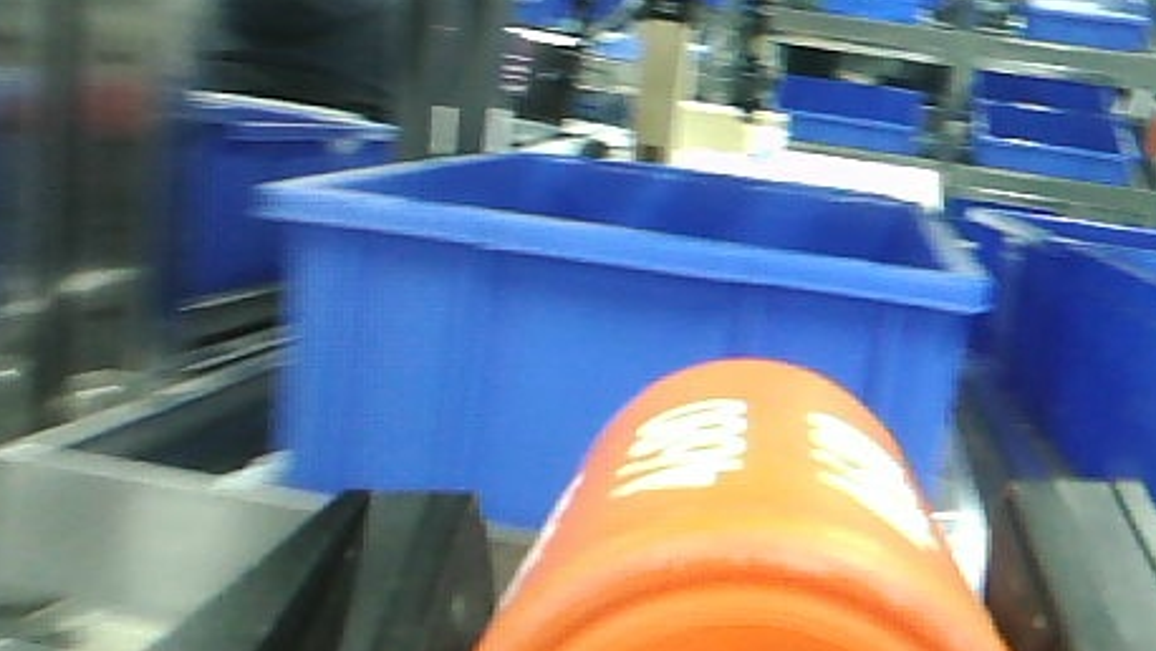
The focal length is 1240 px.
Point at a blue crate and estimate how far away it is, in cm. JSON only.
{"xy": [485, 304], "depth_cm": 56.7}
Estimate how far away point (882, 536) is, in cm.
9.2
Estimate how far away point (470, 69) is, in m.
1.208
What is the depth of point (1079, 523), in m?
0.104
